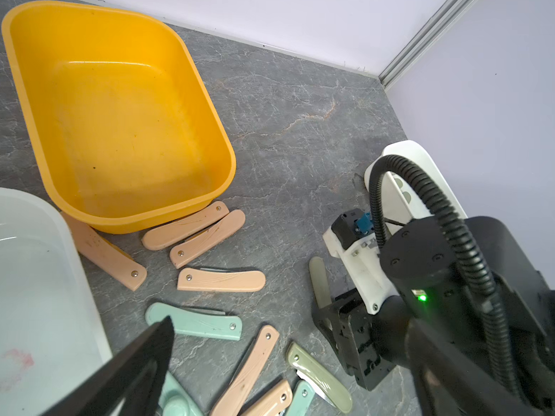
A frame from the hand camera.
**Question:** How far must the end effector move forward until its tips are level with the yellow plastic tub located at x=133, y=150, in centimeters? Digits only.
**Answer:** 22.4

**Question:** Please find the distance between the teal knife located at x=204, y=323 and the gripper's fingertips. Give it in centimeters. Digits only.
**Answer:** 18.8

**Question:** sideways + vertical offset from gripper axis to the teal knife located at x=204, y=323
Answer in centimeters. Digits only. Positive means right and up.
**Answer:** -8.1, -13.2

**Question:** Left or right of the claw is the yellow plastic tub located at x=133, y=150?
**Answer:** left

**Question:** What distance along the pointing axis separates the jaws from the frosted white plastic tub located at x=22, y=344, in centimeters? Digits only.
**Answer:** 6.1

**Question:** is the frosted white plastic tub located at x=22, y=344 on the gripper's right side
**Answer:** nope

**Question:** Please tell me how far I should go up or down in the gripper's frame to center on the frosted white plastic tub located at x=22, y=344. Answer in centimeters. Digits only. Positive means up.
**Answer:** -9.7

